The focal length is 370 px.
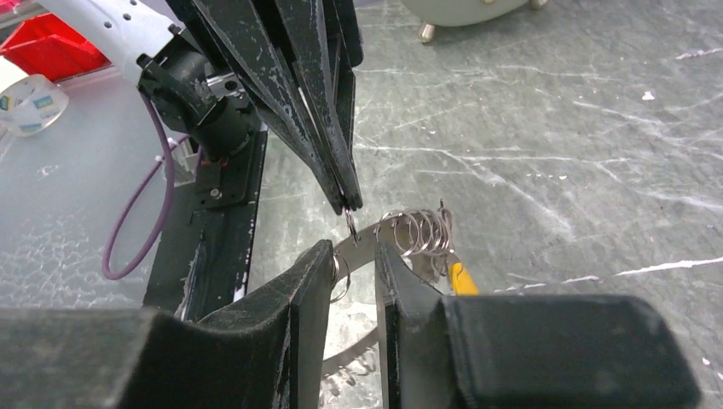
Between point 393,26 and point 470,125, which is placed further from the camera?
point 393,26

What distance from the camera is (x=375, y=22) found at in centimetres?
57.3

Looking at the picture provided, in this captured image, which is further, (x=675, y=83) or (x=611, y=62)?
(x=611, y=62)

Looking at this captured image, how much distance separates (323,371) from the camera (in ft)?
1.020

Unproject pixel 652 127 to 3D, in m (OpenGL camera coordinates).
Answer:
(0.279, 0.074, -0.359)

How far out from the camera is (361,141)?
44.3 cm

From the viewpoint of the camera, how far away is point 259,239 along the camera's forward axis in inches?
15.85

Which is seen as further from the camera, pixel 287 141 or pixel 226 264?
pixel 226 264

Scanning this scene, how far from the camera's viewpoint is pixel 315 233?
15.33 inches

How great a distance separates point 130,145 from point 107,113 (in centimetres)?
12.4

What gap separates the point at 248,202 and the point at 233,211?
0.021m

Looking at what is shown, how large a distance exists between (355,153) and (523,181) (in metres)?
0.186

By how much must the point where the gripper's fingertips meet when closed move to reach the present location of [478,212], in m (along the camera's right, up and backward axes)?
(0.112, 0.009, -0.206)

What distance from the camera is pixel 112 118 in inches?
23.80

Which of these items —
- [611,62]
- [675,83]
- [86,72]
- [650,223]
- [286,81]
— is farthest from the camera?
[86,72]

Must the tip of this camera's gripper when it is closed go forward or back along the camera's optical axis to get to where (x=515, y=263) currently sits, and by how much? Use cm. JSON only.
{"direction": "forward", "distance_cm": 17.1}

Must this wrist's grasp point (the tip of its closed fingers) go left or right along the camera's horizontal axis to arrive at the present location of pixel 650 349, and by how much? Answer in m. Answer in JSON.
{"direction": "right", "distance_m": 0.030}

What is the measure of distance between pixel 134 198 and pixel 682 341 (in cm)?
58.3

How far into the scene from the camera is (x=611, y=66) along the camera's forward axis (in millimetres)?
413

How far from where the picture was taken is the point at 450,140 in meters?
0.412

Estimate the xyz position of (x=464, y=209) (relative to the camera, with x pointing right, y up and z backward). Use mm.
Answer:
(94, -6, -362)

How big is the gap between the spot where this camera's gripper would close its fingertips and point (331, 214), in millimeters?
250

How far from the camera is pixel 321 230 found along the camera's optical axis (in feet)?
1.278

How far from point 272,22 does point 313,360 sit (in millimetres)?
111

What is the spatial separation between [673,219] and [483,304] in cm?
36.9

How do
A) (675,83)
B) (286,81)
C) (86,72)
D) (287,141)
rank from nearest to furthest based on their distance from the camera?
(286,81) → (287,141) → (675,83) → (86,72)

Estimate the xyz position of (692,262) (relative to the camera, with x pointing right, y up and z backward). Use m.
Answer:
(0.255, -0.047, -0.287)
